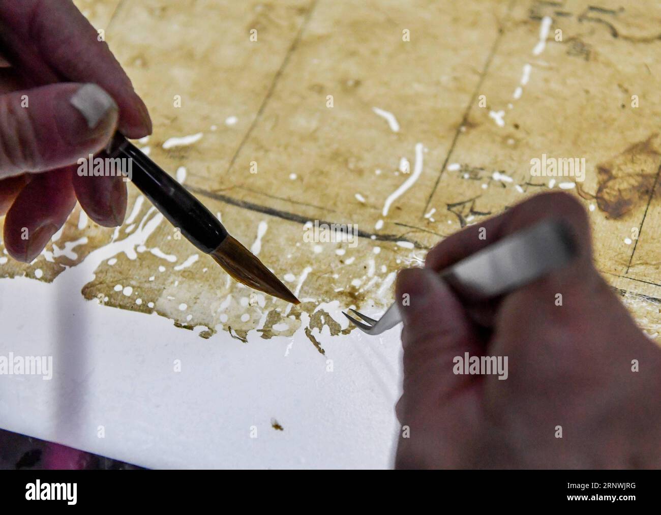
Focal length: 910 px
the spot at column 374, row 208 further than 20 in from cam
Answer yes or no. no
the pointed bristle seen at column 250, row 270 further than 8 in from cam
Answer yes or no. yes
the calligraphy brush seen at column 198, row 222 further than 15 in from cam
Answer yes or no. no
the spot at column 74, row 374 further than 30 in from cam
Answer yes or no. no
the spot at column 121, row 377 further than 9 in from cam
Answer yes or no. yes
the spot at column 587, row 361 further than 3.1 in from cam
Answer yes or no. yes
